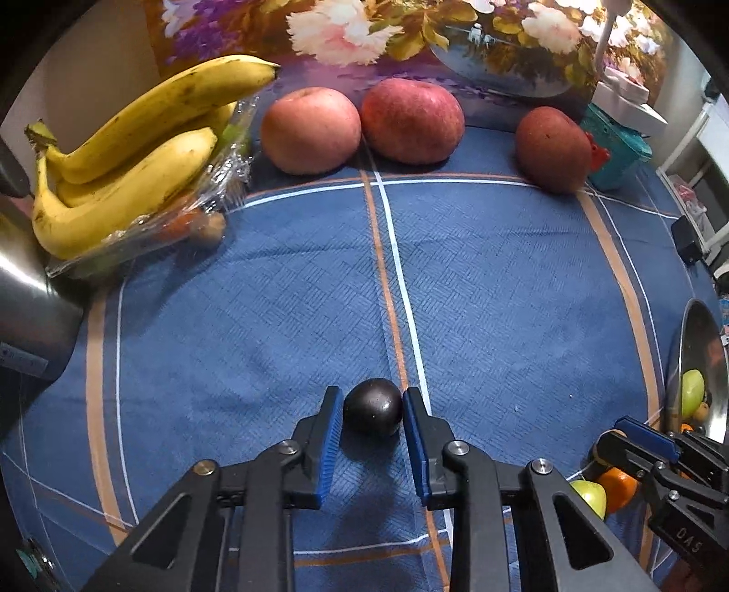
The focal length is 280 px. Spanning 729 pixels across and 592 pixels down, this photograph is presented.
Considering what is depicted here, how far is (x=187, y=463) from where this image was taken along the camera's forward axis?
12.0 centimetres

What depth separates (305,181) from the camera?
0.179 meters

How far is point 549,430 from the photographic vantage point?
134 millimetres

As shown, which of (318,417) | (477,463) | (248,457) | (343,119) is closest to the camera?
(477,463)

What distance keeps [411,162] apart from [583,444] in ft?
0.764

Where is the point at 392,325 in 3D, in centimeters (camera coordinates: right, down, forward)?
(1.3, 0.3, 15.1)

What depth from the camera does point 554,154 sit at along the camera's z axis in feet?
0.511

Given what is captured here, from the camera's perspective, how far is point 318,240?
0.165 metres

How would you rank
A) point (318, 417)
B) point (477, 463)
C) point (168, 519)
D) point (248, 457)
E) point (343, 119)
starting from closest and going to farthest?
point (168, 519) < point (477, 463) < point (318, 417) < point (248, 457) < point (343, 119)

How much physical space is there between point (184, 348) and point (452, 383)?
0.514 ft

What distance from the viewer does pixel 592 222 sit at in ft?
0.612

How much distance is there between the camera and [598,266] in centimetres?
17.1

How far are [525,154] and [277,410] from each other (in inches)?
10.31

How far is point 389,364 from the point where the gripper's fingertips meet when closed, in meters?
0.021

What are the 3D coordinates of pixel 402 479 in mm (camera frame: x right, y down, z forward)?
(17, 81, 125)

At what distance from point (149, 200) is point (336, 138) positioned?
12.2cm

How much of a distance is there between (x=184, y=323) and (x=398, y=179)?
6.88 inches

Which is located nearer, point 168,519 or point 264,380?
point 168,519

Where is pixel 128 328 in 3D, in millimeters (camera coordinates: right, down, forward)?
(-168, 6, 142)

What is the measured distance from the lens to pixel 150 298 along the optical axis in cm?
14.9

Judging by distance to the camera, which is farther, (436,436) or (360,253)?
(360,253)

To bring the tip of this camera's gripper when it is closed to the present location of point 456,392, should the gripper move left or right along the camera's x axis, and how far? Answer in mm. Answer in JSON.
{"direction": "right", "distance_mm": 47}

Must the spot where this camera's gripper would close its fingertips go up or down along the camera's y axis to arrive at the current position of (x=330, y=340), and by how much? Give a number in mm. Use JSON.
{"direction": "up", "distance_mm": 24}

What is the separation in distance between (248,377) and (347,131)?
0.542 feet

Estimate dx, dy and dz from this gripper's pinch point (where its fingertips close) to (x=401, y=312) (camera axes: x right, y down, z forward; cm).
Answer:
(1.8, -3.9, 2.3)

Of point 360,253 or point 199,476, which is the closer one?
point 199,476

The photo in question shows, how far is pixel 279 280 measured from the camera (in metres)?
0.156
